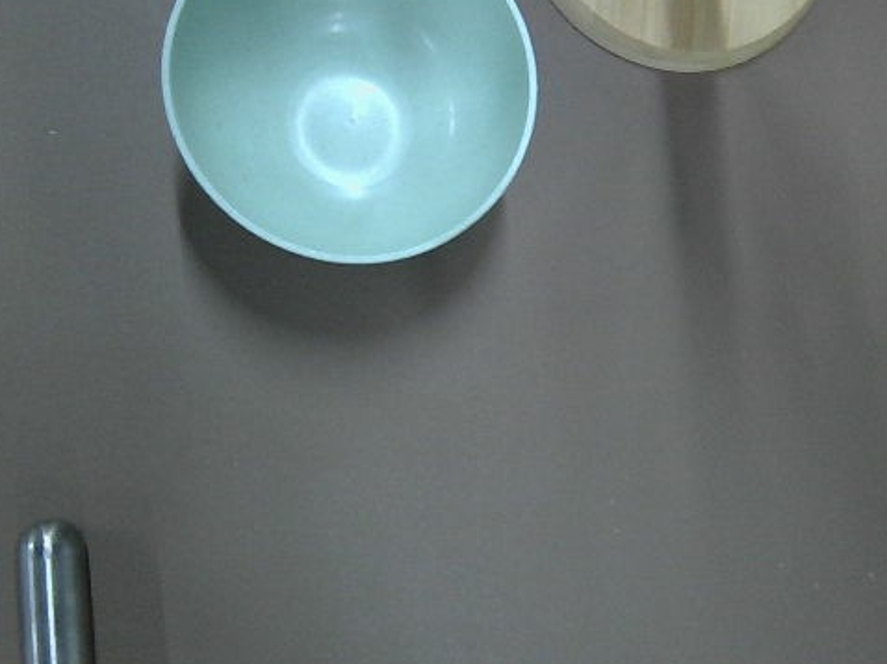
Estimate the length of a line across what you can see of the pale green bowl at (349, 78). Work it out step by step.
Real span ≈ 13.2 cm
Edges: (164, 81), (535, 81)
Span in pixels = 535 - 164 = 371 px
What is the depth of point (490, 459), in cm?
36.2
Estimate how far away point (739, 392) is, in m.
0.379
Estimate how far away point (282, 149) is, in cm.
34.7
